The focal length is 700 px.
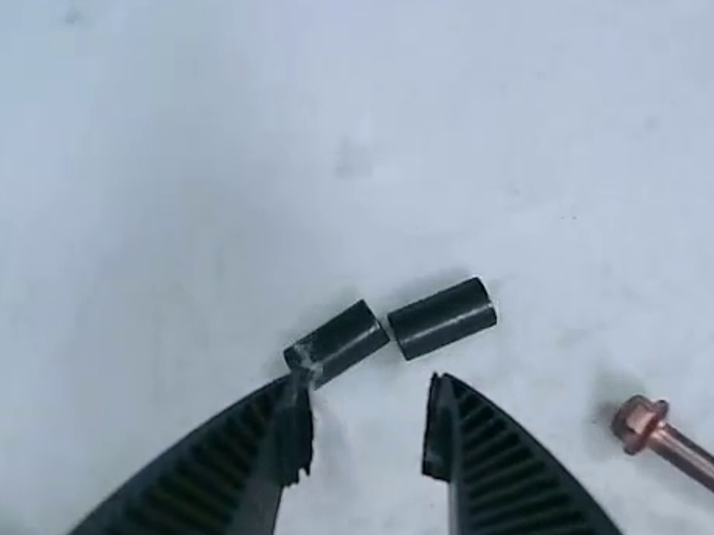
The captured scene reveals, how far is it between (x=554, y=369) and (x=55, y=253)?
19.3cm

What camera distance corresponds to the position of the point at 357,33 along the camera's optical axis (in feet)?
0.910

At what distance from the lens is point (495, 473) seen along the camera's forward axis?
0.326ft

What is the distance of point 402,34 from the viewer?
0.898 ft

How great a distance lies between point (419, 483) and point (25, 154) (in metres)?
0.204

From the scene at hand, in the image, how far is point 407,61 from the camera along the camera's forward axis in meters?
0.270

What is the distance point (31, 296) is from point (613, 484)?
220 millimetres

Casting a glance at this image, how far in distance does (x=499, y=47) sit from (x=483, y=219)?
6.8 centimetres

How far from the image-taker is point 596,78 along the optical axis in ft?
0.838

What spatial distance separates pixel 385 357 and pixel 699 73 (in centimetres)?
15.0

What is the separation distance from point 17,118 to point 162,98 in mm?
63

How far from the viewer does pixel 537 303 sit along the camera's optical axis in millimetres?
238

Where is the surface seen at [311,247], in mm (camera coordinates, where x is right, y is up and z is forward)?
(-17, 7, 257)

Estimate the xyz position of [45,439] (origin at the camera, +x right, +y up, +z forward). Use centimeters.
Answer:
(-11.3, -6.3, 25.6)

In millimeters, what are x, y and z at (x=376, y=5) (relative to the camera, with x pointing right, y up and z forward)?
(8, 104, 279)

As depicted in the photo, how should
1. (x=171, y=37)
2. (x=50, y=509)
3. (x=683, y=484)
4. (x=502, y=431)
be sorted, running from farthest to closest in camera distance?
(x=171, y=37)
(x=50, y=509)
(x=683, y=484)
(x=502, y=431)

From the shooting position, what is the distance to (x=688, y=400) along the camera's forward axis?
222 mm

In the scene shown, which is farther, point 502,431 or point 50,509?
point 50,509

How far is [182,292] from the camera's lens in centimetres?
26.2

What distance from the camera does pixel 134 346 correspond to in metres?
0.259

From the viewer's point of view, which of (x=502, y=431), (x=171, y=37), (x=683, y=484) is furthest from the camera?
(x=171, y=37)

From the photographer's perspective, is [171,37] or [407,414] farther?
[171,37]
